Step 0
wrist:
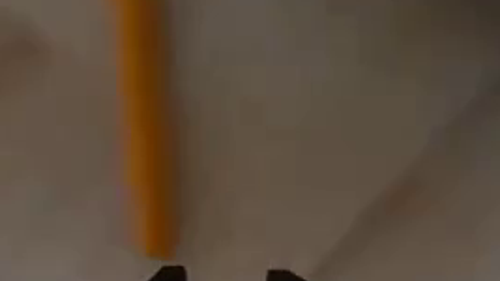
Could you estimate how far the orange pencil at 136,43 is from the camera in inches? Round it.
approx. 4 inches
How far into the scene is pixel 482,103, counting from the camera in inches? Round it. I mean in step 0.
approx. 5 inches
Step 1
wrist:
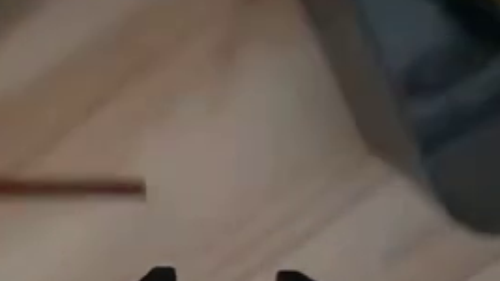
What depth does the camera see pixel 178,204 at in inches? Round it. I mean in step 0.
approx. 5 inches
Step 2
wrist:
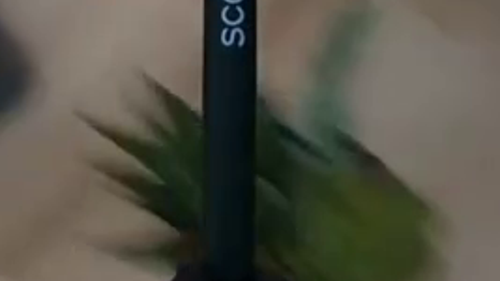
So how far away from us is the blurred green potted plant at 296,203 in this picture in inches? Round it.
approx. 10 inches
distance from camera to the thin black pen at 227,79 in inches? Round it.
approx. 4 inches
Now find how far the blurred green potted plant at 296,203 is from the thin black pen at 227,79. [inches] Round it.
approx. 6 inches
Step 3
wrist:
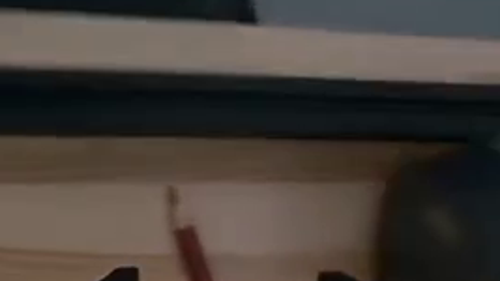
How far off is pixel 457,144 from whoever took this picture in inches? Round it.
approx. 10 inches
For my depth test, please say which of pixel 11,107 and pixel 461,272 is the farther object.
pixel 461,272
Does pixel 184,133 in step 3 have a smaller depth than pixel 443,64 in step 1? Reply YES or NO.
YES
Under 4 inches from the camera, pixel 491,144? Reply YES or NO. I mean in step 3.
NO
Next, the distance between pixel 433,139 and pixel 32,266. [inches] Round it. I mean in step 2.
approx. 9 inches
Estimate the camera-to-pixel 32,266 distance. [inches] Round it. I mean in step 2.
approx. 13 inches
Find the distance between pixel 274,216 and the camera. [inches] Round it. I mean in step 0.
approx. 5 inches
